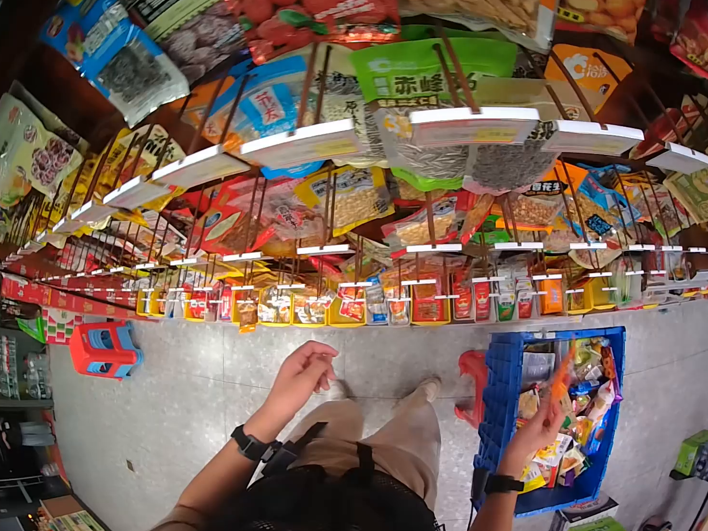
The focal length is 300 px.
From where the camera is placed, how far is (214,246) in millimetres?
693

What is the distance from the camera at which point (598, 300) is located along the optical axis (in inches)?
42.35

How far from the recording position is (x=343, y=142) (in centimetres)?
19.1

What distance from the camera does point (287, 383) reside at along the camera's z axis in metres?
0.386

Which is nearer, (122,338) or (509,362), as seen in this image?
(509,362)

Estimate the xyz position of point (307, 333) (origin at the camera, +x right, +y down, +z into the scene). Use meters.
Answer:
(-0.265, 0.389, 1.655)

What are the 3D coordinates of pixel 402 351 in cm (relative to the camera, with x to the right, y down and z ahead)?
(24.6, 43.8, 145.1)

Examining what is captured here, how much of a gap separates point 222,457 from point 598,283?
5.311 feet

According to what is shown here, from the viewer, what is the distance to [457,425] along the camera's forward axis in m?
1.330

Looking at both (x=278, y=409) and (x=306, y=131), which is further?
(x=278, y=409)

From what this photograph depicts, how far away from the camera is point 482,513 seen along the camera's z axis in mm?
385

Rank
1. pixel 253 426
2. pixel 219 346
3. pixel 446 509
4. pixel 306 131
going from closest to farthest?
pixel 306 131, pixel 253 426, pixel 446 509, pixel 219 346

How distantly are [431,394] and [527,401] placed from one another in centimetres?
70.5

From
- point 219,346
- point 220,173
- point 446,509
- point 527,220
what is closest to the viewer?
point 220,173

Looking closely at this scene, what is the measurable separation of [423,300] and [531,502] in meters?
0.991

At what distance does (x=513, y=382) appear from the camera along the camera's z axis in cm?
65.9

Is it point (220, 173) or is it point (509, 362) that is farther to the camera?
point (509, 362)

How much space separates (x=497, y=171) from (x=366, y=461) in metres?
0.506

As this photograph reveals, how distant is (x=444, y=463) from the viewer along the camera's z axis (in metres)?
1.294

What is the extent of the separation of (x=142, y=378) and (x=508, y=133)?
276.1 cm

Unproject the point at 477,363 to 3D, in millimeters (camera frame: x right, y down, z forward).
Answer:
(577, 453, 1243)

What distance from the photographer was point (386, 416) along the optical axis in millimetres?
1447

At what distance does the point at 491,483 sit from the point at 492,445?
1.093 ft
